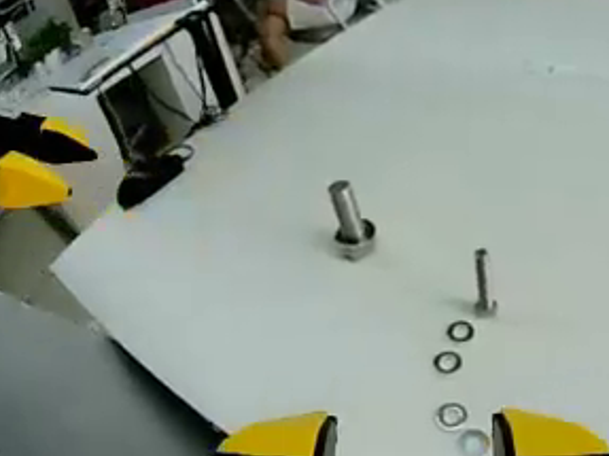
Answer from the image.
Query: How far off is the point at (516, 73) from whoever took this picture in m? Round it.
Result: ~0.56 metres.
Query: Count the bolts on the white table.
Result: Two bolts
Query: Guess how far the upright threaded stud at (351, 219) is from the lens. In m, please. Round it.
Result: ~0.37 metres.
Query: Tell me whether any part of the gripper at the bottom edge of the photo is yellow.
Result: Yes, the gripper's fingers at the bottom edge are partly yellow.
Query: From the upright threaded stud at (351, 219), how far is the point at (138, 304) in m? Round it.
Result: ~0.24 metres.
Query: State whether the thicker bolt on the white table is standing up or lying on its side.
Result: Standing up on its head
